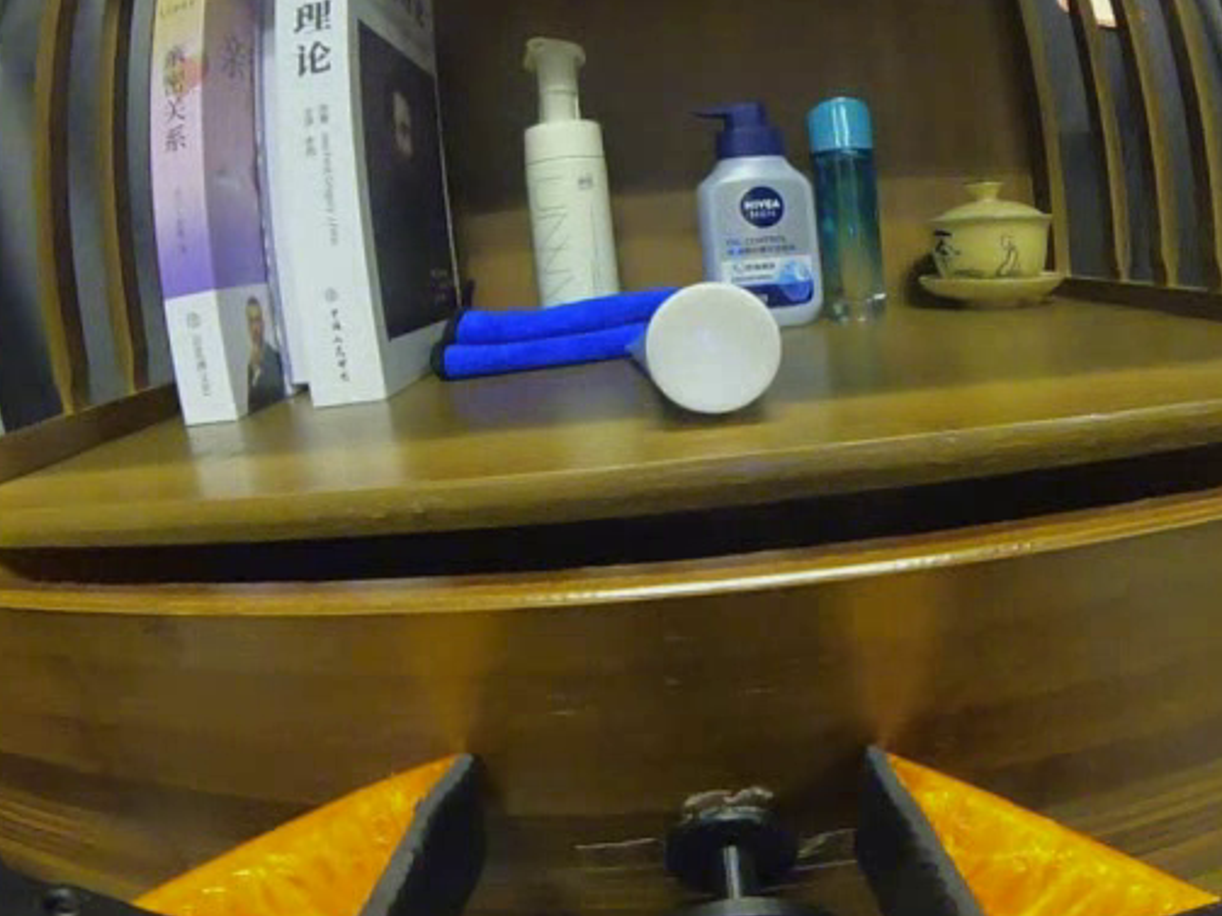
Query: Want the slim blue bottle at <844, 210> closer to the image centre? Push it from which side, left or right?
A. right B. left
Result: A
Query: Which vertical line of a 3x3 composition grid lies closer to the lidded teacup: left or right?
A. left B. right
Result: B
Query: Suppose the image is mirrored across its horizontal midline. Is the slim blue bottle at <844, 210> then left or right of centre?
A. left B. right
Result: B
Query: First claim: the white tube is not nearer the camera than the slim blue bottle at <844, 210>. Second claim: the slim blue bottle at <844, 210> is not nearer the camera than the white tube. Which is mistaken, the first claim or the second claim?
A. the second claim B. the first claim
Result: B
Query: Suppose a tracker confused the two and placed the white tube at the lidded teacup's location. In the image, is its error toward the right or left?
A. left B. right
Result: B
